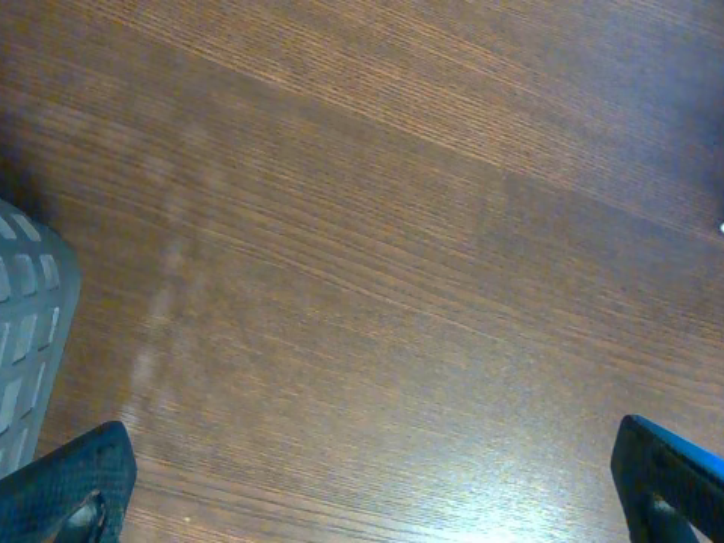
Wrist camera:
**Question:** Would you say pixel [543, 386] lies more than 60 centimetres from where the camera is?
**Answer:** no

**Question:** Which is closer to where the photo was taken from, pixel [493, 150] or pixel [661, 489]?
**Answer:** pixel [661, 489]

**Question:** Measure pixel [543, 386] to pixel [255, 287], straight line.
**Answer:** 19.9 centimetres

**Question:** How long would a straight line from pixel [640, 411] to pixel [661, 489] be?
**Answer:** 29.0 centimetres

